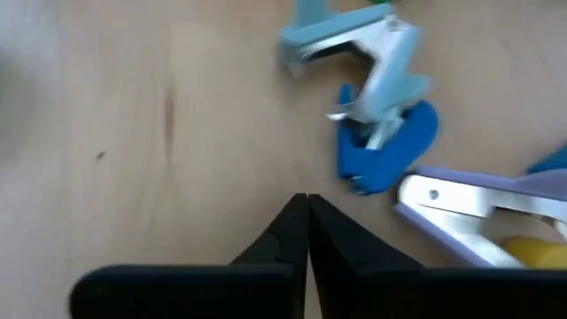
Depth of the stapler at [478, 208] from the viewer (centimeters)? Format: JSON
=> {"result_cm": 9.2}
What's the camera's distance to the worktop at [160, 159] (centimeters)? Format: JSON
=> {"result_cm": 10.5}
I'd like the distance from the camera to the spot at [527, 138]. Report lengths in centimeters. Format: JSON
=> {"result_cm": 10.2}
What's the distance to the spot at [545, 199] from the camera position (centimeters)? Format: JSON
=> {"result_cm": 9.0}
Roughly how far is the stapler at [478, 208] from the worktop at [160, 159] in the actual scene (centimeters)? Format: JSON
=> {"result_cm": 11.0}
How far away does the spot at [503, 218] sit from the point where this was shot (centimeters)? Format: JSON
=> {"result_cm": 9.8}
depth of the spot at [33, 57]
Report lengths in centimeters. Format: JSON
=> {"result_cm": 11.7}
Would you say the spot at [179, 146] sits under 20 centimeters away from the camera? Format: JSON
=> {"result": true}
